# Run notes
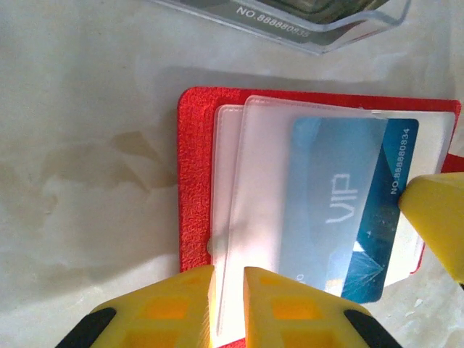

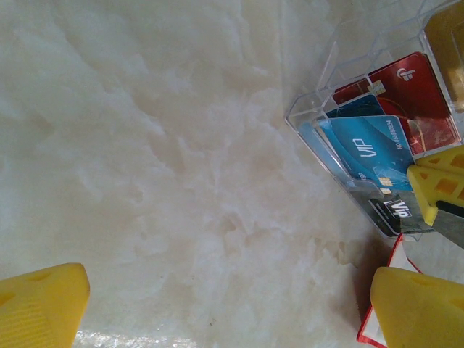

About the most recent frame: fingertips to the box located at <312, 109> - 0.15 metres.
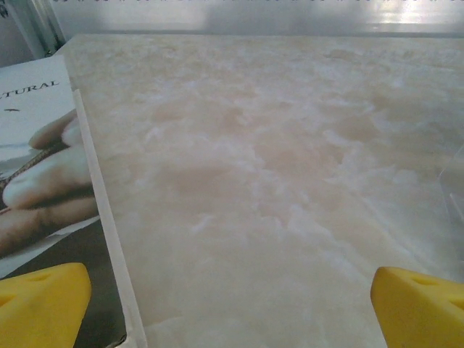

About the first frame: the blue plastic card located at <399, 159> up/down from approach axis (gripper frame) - 0.03 metres up.
